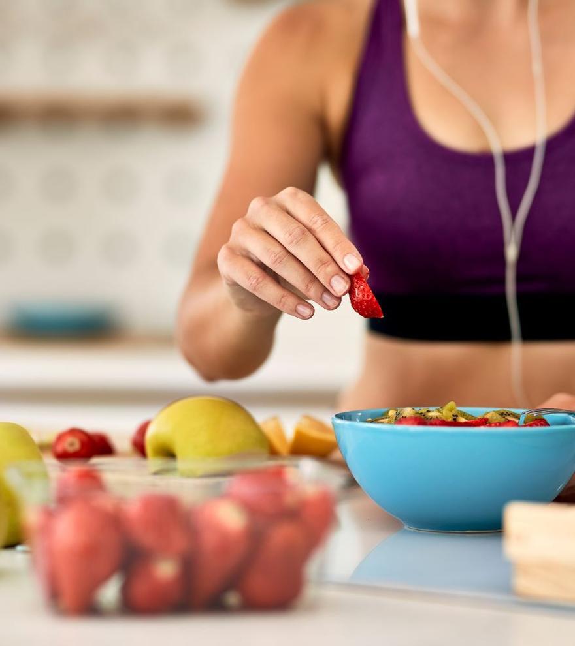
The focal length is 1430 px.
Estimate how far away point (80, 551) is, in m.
0.71
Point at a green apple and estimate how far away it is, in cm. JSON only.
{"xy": [204, 430], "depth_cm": 97.9}
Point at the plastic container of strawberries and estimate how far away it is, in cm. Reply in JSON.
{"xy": [176, 532], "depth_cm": 71.2}
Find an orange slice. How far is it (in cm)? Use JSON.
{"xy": [312, 438], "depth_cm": 106.7}
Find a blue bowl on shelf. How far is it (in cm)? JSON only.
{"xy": [60, 319], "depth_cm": 258.7}
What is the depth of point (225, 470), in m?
0.74
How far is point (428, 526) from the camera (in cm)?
88.8
